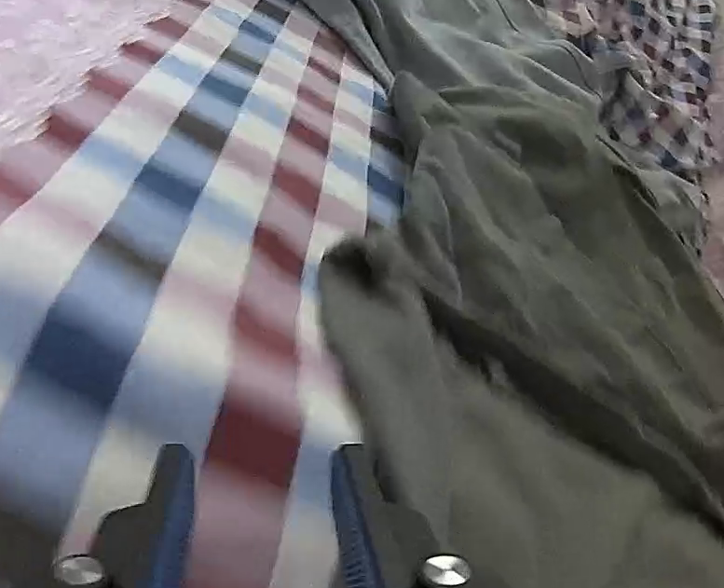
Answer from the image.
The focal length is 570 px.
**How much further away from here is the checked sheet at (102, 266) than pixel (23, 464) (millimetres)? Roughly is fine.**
The checked sheet at (102, 266) sits 45 mm further back.

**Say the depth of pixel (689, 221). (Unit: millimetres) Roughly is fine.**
596 mm or so.

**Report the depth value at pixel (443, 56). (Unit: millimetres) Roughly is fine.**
It's about 406 mm away.

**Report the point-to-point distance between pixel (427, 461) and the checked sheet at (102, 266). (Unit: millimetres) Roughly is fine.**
The distance is about 110 mm.

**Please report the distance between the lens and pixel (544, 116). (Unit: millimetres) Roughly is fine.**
382 mm, roughly.

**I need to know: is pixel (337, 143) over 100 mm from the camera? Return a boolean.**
true

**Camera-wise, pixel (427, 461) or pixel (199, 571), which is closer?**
Pixel (199, 571) is the nearer one.

